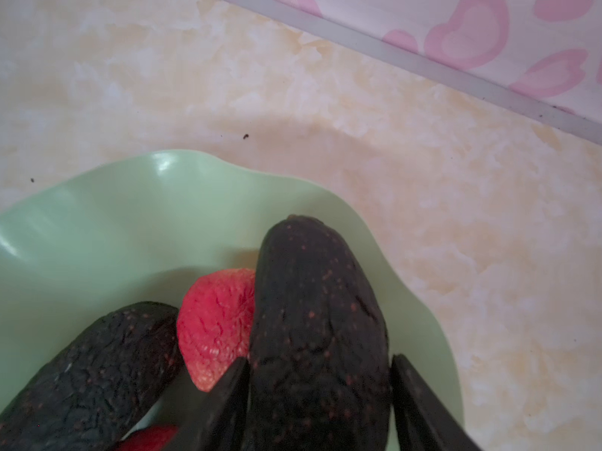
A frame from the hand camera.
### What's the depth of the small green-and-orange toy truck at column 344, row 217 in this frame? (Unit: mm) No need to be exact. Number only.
Small green-and-orange toy truck not visible.

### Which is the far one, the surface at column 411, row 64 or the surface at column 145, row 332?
surface at column 411, row 64

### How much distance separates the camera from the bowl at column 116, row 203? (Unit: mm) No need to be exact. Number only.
116

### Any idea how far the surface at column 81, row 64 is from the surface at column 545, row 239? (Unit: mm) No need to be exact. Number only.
355

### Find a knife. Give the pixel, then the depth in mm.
Not in the image.

